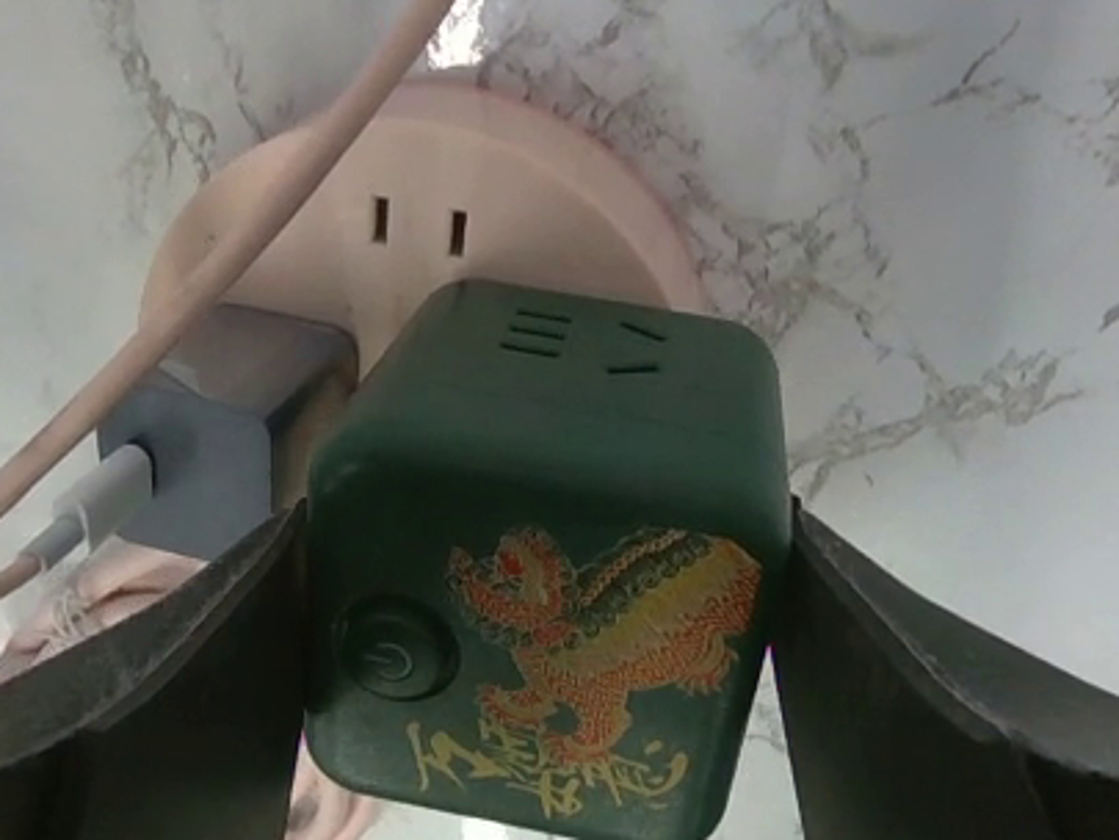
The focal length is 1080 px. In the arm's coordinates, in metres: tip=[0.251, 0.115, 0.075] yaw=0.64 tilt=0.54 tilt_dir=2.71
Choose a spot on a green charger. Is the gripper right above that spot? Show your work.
Green charger: at (551, 479)
Spot straight below the gripper: (541, 534)
Gap right in the picture ≈ 0.008 m
Gap up in the picture ≈ 0.020 m
Picture right, in the arm's axes = (cos(yaw), sin(yaw)) = (cos(0.64), sin(0.64)) = (0.802, 0.597)
Picture up, in the arm's axes = (-sin(yaw), cos(yaw)) = (-0.597, 0.802)
Move = gap right × picture right + gap up × picture up = 0.008 × (0.802, 0.597) + 0.020 × (-0.597, 0.802) = (-0.006, 0.021) m
Goal = tip + move = (0.251, 0.115) + (-0.006, 0.021) = (0.245, 0.136) m
Distance to move = √((-0.006)² + 0.021²) = 0.022 m
Lined up (within 0.02 m)? 0.022 ≥ 0.02, so no
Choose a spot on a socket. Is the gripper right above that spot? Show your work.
Socket: at (465, 180)
Spot straight below the gripper: (541, 534)
Gap right in the picture ≈ -0.022 m
Gap up in the picture ≈ 0.041 m
Picture right, in the arm's axes = (cos(yaw), sin(yaw)) = (cos(0.64), sin(0.64)) = (0.802, 0.597)
Picture up, in the arm's axes = (-sin(yaw), cos(yaw)) = (-0.597, 0.802)
Move = gap right × picture right + gap up × picture up = -0.022 × (0.802, 0.597) + 0.041 × (-0.597, 0.802) = (-0.042, 0.020) m
Goal = tip + move = (0.251, 0.115) + (-0.042, 0.020) = (0.209, 0.135) m
Distance to move = √((-0.042)² + 0.020²) = 0.047 m
Lined up (within 0.02 m)? 0.047 ≥ 0.02, so no
